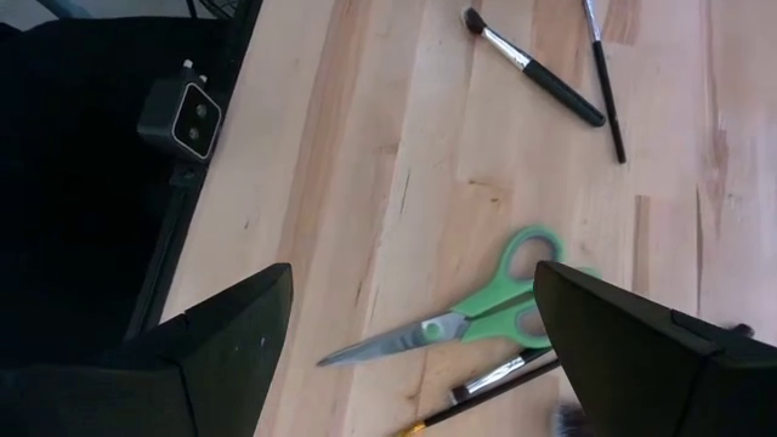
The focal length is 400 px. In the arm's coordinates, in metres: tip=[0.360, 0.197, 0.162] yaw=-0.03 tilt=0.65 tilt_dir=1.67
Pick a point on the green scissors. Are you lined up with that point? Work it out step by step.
Green scissors: pixel (470, 323)
Going straight down, the gripper lands at: (426, 313)
Offset right in the image ≈ 0.028 m
Offset up in the image ≈ -0.007 m
Image right, in the arm's axes = (cos(yaw), sin(yaw)) = (cos(-0.03), sin(-0.03)) = (1.000, -0.030)
Image up, in the arm's axes = (-sin(yaw), cos(yaw)) = (0.030, 1.000)
Move = offset right * image right + offset up * image up = 0.028 * (1.000, -0.030) + (-0.007) * (0.030, 1.000) = (0.028, -0.008) m
Target = tip + move = (0.360, 0.197) + (0.028, -0.008) = (0.388, 0.189) m
Distance to move = sqrt(0.028^2 + (-0.008)^2) = 0.029 m
Lined up (within 0.02 m)? 0.029 >= 0.02, so no
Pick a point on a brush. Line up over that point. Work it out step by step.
Brush: pixel (546, 79)
Going straight down, the gripper lands at: (426, 313)
Offset right in the image ≈ 0.096 m
Offset up in the image ≈ 0.172 m
Image right, in the arm's axes = (cos(yaw), sin(yaw)) = (cos(-0.03), sin(-0.03)) = (1.000, -0.030)
Image up, in the arm's axes = (-sin(yaw), cos(yaw)) = (0.030, 1.000)
Move = offset right * image right + offset up * image up = 0.096 * (1.000, -0.030) + 0.172 * (0.030, 1.000) = (0.101, 0.169) m
Target = tip + move = (0.360, 0.197) + (0.101, 0.169) = (0.461, 0.366) m
Distance to move = sqrt(0.101^2 + 0.169^2) = 0.197 m
Lined up before moving (within 0.02 m)? 0.197 >= 0.02, so no
